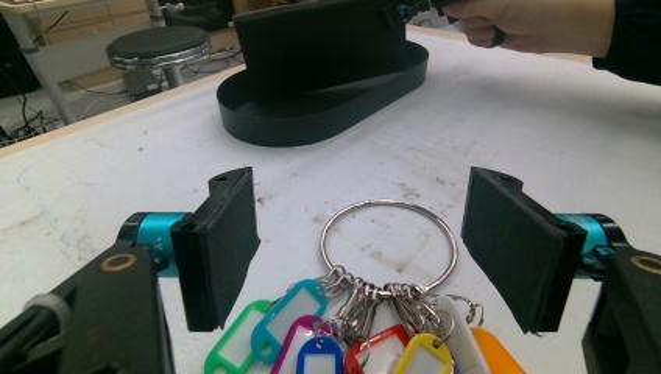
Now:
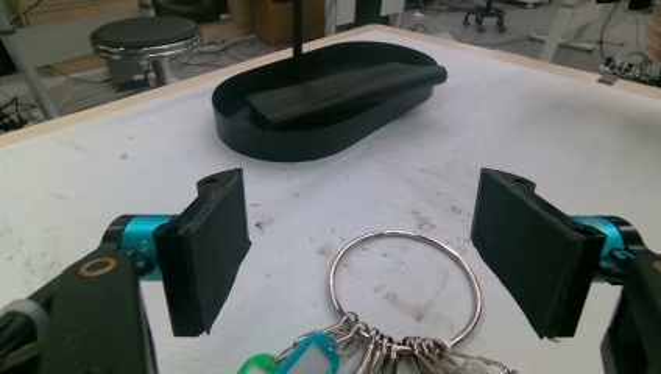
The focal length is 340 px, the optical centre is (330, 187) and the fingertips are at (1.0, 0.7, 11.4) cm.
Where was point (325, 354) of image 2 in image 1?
[314, 297]
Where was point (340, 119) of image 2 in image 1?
[335, 105]
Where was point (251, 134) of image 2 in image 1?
[254, 124]
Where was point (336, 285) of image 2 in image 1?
[327, 246]
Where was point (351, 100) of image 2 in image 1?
[344, 88]
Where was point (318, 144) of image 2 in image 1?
[315, 129]
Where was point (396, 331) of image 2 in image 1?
[379, 280]
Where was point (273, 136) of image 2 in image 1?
[273, 125]
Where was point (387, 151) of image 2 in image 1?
[378, 133]
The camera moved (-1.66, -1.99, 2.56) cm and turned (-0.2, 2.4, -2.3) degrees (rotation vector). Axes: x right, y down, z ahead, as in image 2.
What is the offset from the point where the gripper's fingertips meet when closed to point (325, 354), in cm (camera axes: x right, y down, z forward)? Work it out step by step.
Match in image 1: (314, 297)
Lens distortion: small
With the camera's turn undone = (314, 297) rotated by (0.2, -2.4, 2.3) degrees = (295, 295)
Parallax in y = 295 - 354 = -59 px
Pixels from centre = 295 - 187 = 108 px
Depth = (focal length · move down - pixels from centre · move ahead) / parallax = (340 · (-1.99) - 108 · 2.56) / (-59) = (-676.6 - 276.48) / (-59) = -953.08 / (-59) = 16.2 cm
Right of the camera = (x - centre x) · depth / focal length = (325 - 330) · 16.2 / 340 = -0.2 cm
Down from the camera = (y - centre y) · depth / focal length = (354 - 187) · 16.2 / 340 = 8.0 cm
Offset = (right, down, depth) - fingertips = (-0.2, 8.0, 16.2) - (1.0, 0.7, 11.4) = (-1.2, 7.3, 4.8) cm
Between the fingers? no
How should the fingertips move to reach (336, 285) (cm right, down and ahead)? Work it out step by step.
Match in image 1: (327, 246)
Lens distortion: small
With the camera's turn undone = (327, 246) rotated by (0.2, -2.4, 2.3) degrees = (310, 244)
Parallax in y = 244 - 285 = -41 px
Pixels from centre = 244 - 187 = 57 px
Depth = (focal length · move down - pixels from centre · move ahead) / parallax = (340 · (-1.99) - 57 · 2.56) / (-41) = (-676.6 - 145.92) / (-41) = -822.52 / (-41) = 20.1 cm
Right of the camera = (x - centre x) · depth / focal length = (336 - 330) · 20.1 / 340 = 0.4 cm
Down from the camera = (y - centre y) · depth / focal length = (285 - 187) · 20.1 / 340 = 5.8 cm
Offset = (right, down, depth) - fingertips = (0.4, 5.8, 20.1) - (1.0, 0.7, 11.4) = (-0.6, 5.1, 8.7) cm
Between the fingers? no
